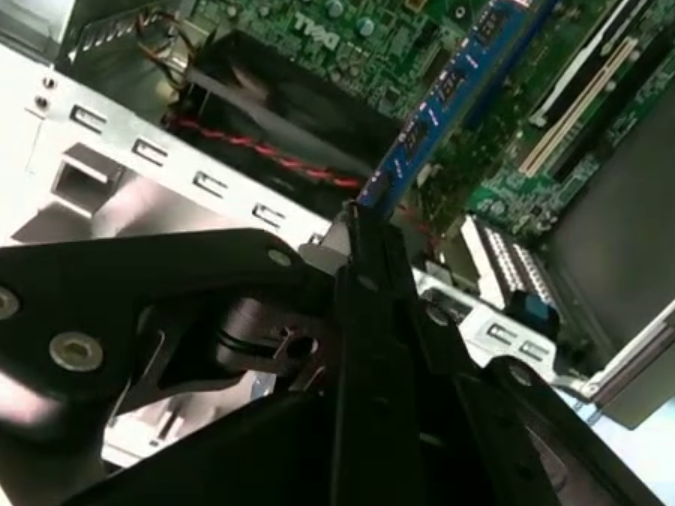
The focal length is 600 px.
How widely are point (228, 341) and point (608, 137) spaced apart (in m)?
0.304

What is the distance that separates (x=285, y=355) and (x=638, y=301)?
0.219 m

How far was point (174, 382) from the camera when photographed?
10.4 centimetres

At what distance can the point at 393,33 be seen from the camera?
324mm

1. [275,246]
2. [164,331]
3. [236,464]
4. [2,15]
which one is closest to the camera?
[236,464]

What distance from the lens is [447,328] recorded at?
0.127 m

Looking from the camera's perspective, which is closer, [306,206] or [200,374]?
[200,374]

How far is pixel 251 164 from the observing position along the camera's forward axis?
20.7cm

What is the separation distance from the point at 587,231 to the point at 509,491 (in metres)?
0.290

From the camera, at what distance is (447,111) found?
0.163 m

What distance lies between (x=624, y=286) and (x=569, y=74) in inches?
4.12

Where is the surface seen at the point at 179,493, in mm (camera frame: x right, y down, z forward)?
(-18, 27, 66)

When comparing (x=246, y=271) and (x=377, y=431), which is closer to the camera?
(x=377, y=431)

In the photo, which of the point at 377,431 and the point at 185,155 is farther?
the point at 185,155

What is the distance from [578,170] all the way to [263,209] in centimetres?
22.7

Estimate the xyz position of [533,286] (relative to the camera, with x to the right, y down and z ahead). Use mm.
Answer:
(103, 18, 316)

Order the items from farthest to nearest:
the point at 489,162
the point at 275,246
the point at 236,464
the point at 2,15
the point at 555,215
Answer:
1. the point at 555,215
2. the point at 489,162
3. the point at 2,15
4. the point at 275,246
5. the point at 236,464

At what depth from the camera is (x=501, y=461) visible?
85 mm

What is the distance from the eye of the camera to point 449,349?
11.9cm

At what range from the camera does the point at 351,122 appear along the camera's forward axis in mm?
250

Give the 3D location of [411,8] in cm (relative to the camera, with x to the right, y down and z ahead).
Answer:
(3.8, -12.5, 31.2)

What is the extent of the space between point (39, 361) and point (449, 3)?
300 millimetres

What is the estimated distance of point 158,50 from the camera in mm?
274
